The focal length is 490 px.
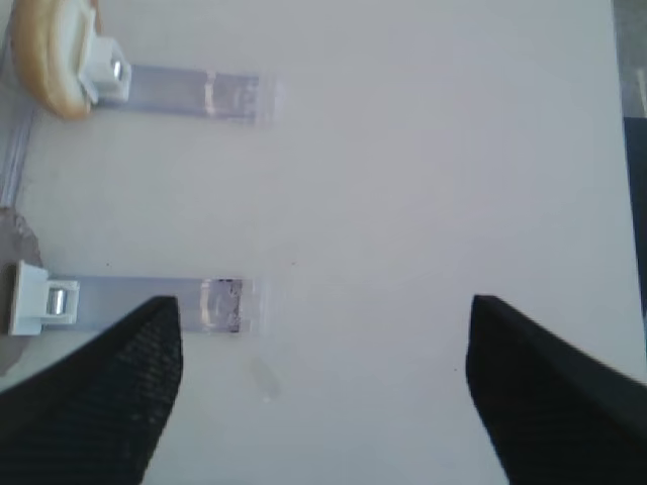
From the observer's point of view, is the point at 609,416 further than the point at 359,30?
No

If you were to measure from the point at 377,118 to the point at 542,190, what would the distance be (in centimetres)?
13.4

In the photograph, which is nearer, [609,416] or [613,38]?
[609,416]

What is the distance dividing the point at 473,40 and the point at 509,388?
34.8 centimetres

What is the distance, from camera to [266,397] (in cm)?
31.5

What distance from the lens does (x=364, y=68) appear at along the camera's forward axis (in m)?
0.37

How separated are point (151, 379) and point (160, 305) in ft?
0.05

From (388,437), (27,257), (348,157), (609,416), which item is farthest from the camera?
(348,157)

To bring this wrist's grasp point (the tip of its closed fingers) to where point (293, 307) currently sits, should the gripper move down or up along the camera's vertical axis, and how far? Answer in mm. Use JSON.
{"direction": "down", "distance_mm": 29}

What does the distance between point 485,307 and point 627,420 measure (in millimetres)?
45

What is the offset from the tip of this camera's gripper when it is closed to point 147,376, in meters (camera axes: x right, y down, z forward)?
(-0.036, 0.005, -0.022)

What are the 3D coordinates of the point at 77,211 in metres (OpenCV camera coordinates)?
(-0.163, -0.010, 0.325)

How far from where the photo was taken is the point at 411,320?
33.6 centimetres

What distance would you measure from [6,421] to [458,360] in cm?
30.5

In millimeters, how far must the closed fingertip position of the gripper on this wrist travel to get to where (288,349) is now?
209

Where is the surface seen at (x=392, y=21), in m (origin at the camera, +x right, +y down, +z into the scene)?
(0.051, -0.158, 0.382)

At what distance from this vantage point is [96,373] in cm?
8.3

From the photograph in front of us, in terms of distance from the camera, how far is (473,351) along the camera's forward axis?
0.12 meters

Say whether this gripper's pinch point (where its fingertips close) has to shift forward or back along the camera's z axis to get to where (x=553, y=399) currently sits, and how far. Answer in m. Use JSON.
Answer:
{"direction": "back", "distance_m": 0.041}

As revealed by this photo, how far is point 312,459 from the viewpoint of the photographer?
1.020ft

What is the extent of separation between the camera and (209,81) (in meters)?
0.35

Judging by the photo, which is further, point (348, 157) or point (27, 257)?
point (348, 157)

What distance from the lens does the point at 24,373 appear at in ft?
0.99

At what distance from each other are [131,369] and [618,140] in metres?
0.40

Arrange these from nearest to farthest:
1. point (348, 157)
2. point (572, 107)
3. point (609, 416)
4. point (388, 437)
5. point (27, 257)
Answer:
point (609, 416), point (27, 257), point (388, 437), point (348, 157), point (572, 107)

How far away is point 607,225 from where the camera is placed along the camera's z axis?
0.37 m

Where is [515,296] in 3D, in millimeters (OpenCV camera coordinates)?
(133, 49, 349)
